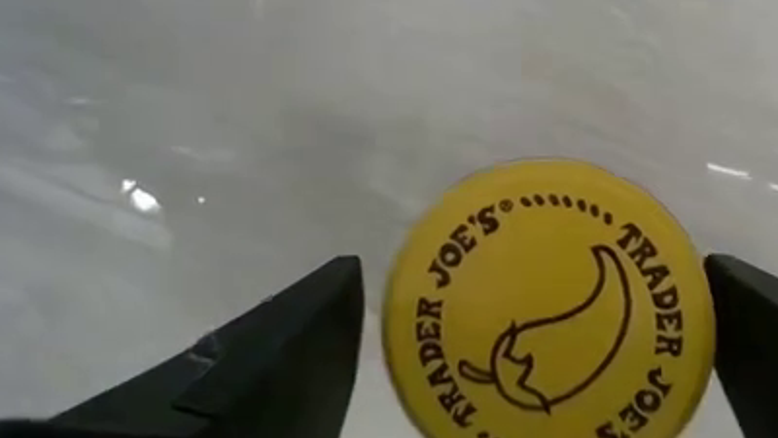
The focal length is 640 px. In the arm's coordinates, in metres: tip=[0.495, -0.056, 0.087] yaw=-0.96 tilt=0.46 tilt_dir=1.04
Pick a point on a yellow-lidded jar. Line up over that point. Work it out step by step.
Yellow-lidded jar: at (545, 328)
Spot straight below the gripper: (547, 291)
Error right in the picture ≈ 0.002 m
Error up in the picture ≈ -0.003 m
Picture right, in the arm's axes = (cos(yaw), sin(yaw)) = (cos(-0.96), sin(-0.96)) = (0.574, -0.819)
Picture up, in the arm's axes = (-sin(yaw), cos(yaw)) = (0.819, 0.574)
Move = error right × picture right + error up × picture up = 0.002 × (0.574, -0.819) + (-0.003) × (0.819, 0.574) = (-0.001, -0.003) m
Goal = tip + move = (0.495, -0.056) + (-0.001, -0.003) = (0.494, -0.059) m
Length of the move = √((-0.001)² + (-0.003)²) = 0.003 m
Lined up before the move (within 0.02 m)? 0.003 < 0.02, so yes
